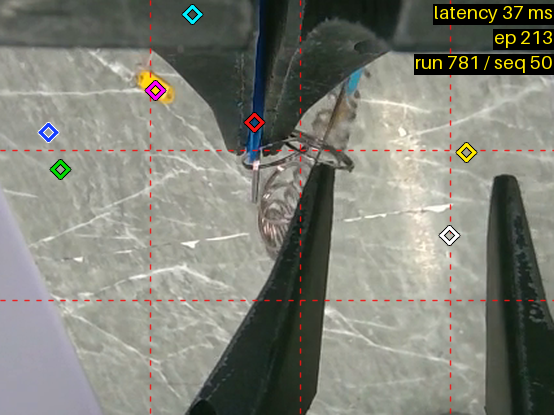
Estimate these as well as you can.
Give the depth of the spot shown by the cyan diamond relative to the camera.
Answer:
1.3 inches
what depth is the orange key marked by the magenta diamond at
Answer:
22.8 inches
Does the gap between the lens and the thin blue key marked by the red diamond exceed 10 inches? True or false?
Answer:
false
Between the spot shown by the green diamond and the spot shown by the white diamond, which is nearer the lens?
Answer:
the spot shown by the white diamond
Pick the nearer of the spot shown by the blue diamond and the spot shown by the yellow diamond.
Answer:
the spot shown by the yellow diamond
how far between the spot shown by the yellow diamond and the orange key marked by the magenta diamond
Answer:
13.4 inches
